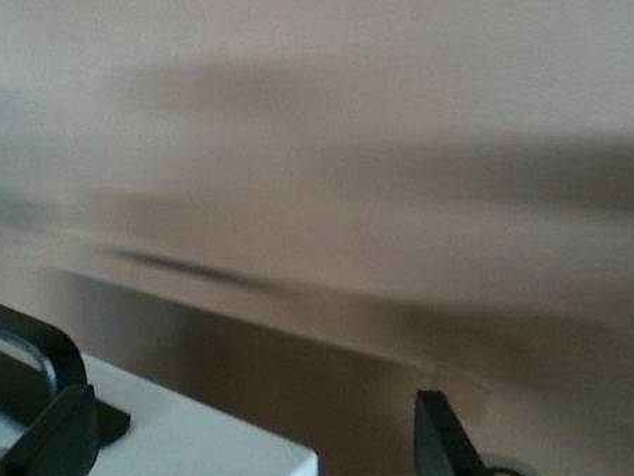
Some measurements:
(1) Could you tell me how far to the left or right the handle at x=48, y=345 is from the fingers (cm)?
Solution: left: 7.8 centimeters
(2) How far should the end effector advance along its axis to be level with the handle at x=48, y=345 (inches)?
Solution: around 1.2 inches
